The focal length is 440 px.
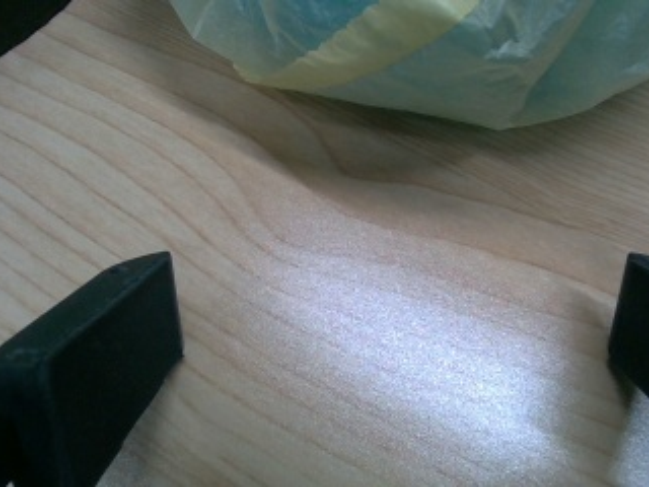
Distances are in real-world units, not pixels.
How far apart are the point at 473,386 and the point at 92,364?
7.1 cm

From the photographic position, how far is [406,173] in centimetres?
11.6

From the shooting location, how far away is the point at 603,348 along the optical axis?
93 millimetres

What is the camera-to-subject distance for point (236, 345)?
99 mm

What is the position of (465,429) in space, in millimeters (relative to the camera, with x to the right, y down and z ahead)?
(29, 38, 88)

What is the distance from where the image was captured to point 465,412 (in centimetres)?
8.9

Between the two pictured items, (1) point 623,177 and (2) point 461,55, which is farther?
(1) point 623,177

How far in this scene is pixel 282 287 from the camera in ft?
0.341

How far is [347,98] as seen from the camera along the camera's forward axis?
0.112 m

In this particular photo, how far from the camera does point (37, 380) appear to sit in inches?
2.17

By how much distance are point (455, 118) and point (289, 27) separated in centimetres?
4.6

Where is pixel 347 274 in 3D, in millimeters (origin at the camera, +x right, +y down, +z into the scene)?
(6, 7, 104)

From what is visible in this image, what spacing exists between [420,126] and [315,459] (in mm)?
88

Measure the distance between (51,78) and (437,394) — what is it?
0.142 m

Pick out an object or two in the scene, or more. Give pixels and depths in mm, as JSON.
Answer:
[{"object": "bag", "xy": [453, 51], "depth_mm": 85}]

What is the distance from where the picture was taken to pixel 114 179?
120 millimetres

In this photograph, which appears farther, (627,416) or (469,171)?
(469,171)
